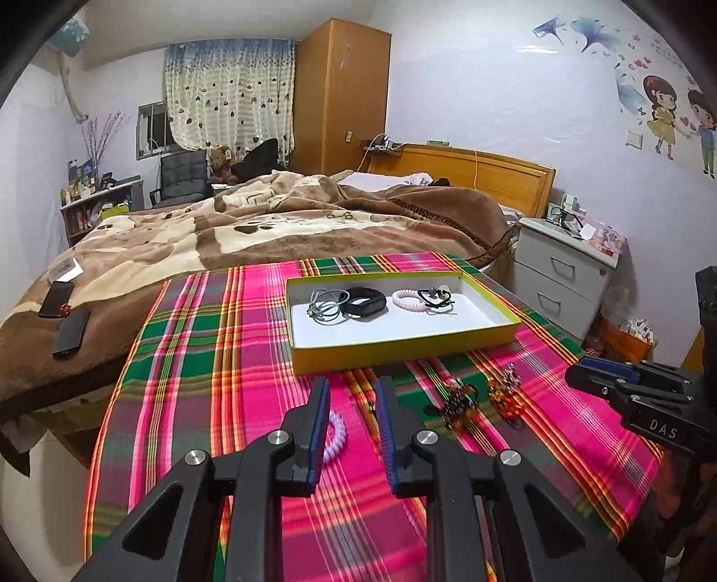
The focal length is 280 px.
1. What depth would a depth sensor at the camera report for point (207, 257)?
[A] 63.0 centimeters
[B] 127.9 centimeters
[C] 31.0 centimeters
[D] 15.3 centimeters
[A]
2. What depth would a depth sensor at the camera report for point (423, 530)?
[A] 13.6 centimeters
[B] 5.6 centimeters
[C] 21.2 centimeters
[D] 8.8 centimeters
[A]
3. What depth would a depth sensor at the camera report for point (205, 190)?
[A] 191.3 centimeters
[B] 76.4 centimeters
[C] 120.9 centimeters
[A]
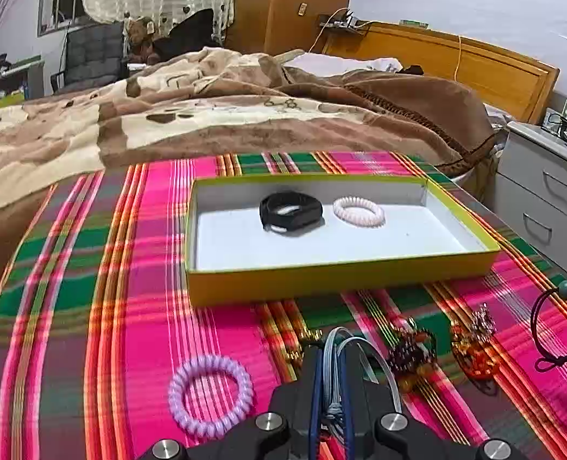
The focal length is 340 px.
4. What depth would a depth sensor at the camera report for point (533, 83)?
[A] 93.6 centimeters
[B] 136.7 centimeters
[A]
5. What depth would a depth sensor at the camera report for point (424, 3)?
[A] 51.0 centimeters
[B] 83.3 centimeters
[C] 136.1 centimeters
[C]
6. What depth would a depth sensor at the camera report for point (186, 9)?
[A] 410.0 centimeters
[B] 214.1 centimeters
[B]
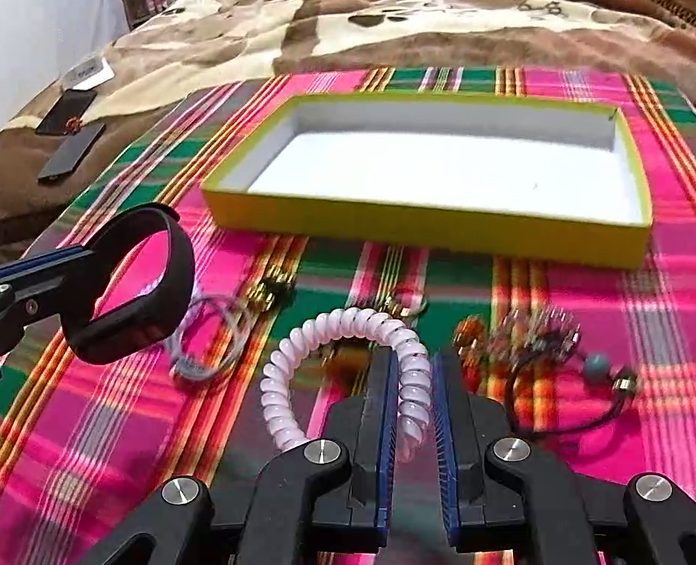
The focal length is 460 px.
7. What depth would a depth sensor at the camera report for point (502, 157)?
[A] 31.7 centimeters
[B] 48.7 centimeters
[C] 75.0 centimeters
[A]
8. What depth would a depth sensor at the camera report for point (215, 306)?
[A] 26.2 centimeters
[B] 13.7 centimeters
[A]
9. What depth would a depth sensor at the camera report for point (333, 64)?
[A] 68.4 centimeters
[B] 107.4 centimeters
[A]
